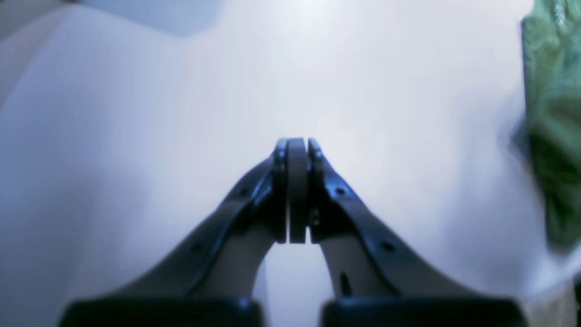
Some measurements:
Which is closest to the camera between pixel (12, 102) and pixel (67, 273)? Pixel (67, 273).
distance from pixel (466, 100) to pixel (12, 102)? 501 mm.
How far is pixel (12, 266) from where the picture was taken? 199 mm.
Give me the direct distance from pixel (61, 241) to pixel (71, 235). 9 mm.
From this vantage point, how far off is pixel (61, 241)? 210 mm.
